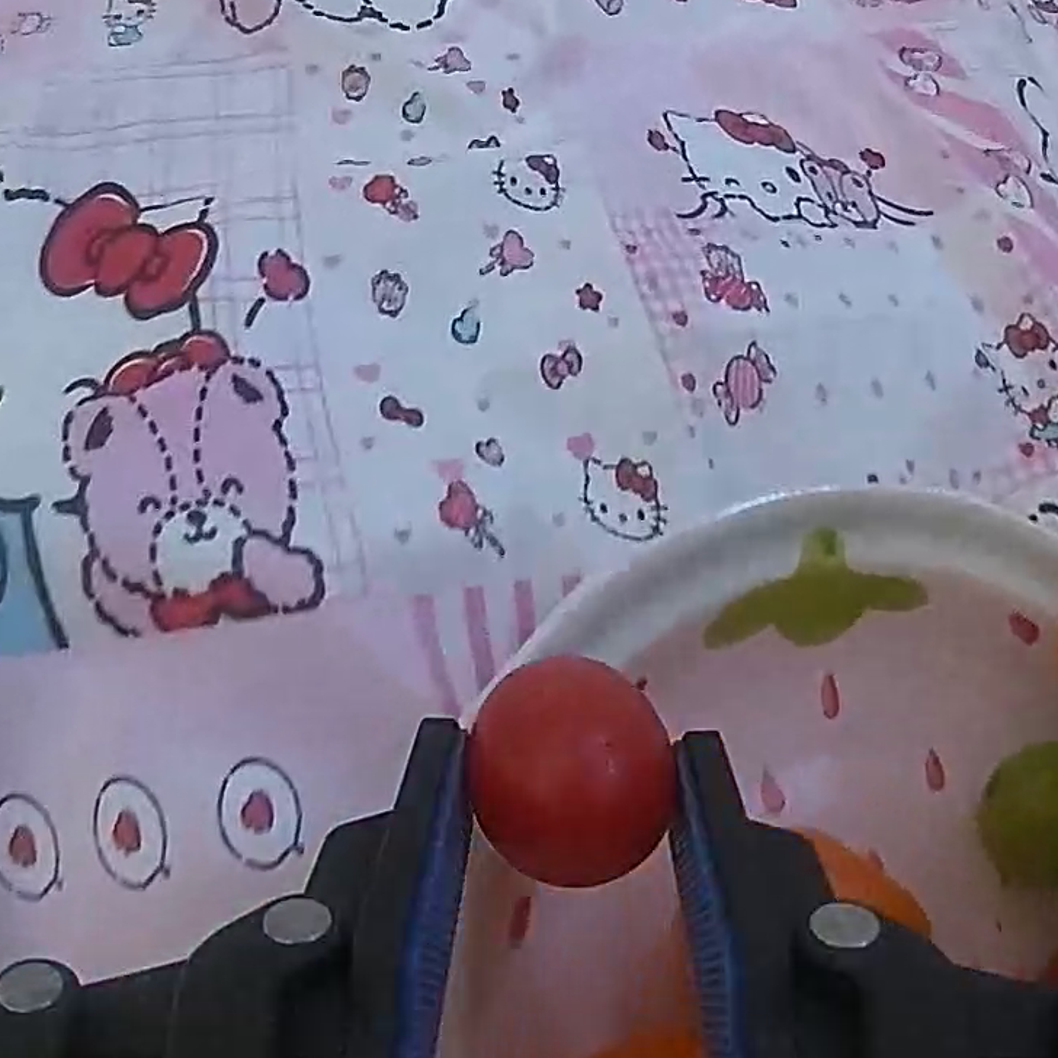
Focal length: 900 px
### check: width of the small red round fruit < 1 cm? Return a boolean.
false

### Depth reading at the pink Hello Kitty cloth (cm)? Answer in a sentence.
The pink Hello Kitty cloth sits 18.7 cm from the camera.

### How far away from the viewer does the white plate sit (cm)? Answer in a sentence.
The z-distance from the camera to the white plate is 17.5 cm.

